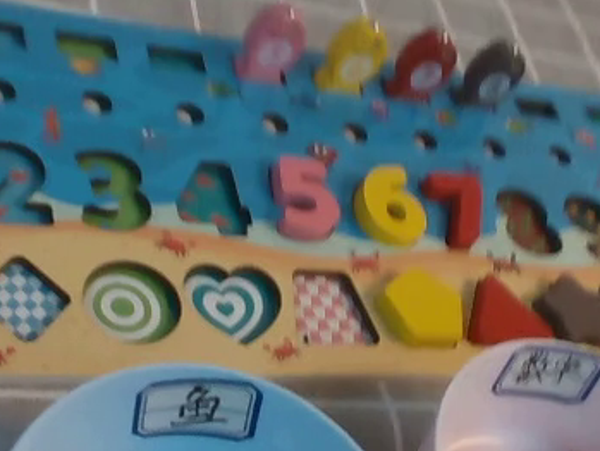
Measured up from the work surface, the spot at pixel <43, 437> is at 4 centimetres.
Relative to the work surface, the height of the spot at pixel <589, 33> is 0 centimetres.
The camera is 29 centimetres above the work surface.
